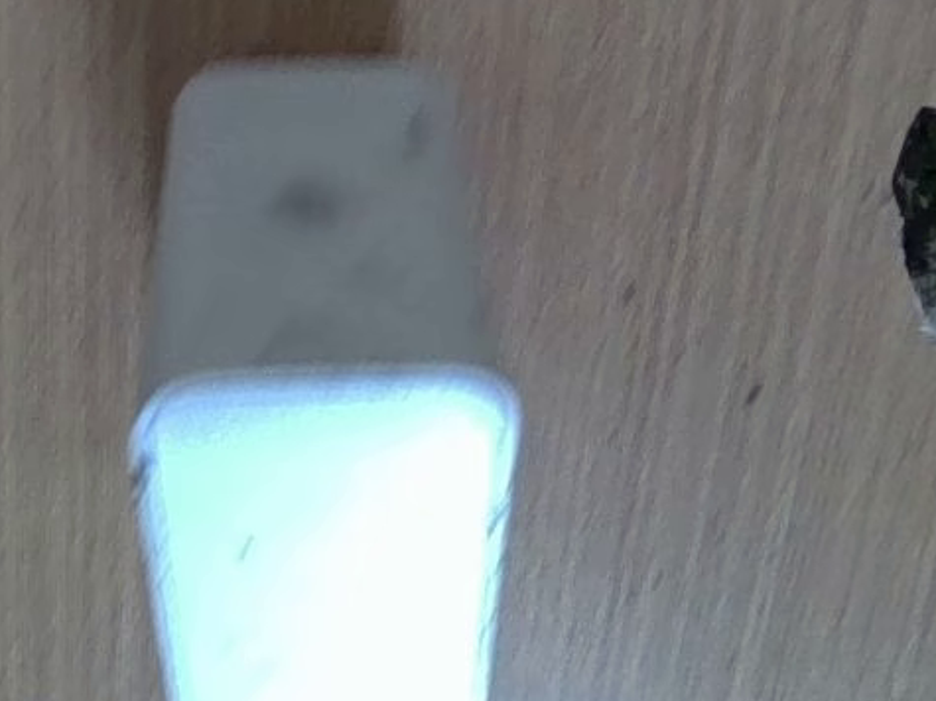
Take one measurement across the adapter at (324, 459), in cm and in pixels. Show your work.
Physical span ≈ 3.2 cm
Opposite edges: (133, 459), (517, 459)
Apparent span = 517 - 133 = 384 px
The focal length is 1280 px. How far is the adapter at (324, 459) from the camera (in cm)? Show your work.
Depth = focal length · physical span / apparent span = 1280 · 3.2 / 384 = 10.7 cm
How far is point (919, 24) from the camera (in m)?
0.164
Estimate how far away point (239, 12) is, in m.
0.163
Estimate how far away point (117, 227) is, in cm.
17.4
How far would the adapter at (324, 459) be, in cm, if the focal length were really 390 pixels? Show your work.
Depth = focal length · physical span / apparent span = 390 · 3.2 / 384 = 3.2 cm
